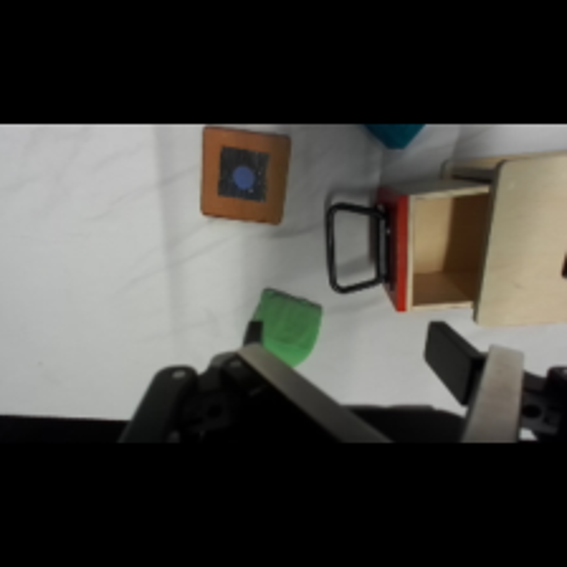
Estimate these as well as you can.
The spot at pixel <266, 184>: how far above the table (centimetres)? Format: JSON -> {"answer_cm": 3.6}
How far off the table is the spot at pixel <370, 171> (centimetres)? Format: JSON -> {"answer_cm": 0.0}
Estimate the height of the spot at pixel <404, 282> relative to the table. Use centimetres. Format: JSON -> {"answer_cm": 9.4}
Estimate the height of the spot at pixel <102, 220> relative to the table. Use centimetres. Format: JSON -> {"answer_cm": 0.0}
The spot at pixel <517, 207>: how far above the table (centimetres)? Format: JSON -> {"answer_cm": 10.9}
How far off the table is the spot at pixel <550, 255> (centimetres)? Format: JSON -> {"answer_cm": 10.9}
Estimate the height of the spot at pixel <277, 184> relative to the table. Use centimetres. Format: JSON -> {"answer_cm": 3.5}
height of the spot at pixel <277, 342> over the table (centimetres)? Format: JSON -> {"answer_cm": 4.0}
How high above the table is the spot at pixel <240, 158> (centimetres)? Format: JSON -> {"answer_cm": 3.6}
